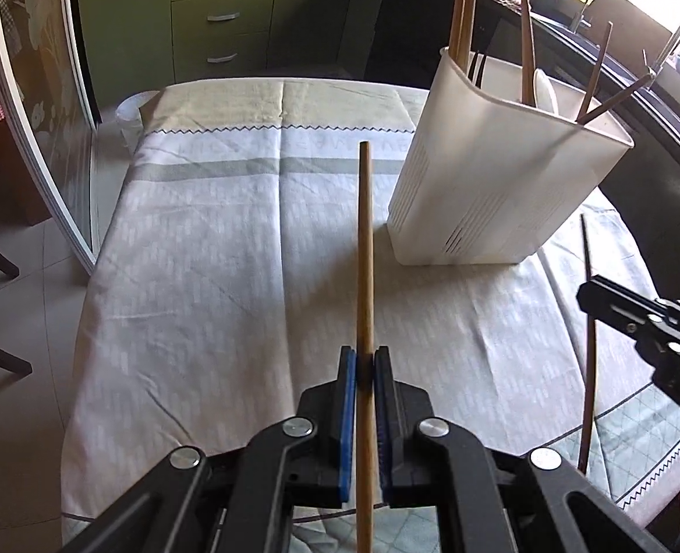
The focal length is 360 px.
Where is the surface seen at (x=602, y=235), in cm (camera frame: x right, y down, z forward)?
(32.6, -5.0, 35.8)

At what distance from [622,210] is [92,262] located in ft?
4.94

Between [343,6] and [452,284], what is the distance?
5.793 ft

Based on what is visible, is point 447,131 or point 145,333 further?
point 145,333

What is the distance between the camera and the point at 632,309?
0.447 ft

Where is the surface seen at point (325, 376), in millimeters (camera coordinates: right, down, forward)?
(-10, 64, 225)

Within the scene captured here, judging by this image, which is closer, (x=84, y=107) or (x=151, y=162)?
(x=151, y=162)

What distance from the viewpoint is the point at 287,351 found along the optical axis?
9.05 inches

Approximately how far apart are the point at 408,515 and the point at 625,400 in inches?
9.29

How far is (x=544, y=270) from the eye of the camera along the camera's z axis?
0.31 m

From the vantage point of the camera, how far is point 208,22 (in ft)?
3.98

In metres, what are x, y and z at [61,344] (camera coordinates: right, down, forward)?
(-0.847, 0.205, 0.828)

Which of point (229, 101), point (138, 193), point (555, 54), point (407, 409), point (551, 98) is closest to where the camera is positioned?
point (407, 409)

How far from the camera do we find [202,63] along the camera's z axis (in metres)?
1.38

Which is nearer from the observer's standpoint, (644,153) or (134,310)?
(134,310)

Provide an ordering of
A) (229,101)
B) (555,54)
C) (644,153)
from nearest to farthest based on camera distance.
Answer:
(229,101) → (644,153) → (555,54)

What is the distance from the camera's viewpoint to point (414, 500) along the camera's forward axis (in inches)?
2.62

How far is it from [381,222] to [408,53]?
1.30 meters

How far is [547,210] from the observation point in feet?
0.75

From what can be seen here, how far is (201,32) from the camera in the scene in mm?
1241

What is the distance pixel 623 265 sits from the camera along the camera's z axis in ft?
1.11

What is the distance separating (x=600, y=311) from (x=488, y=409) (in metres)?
0.11

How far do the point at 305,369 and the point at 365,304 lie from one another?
113mm
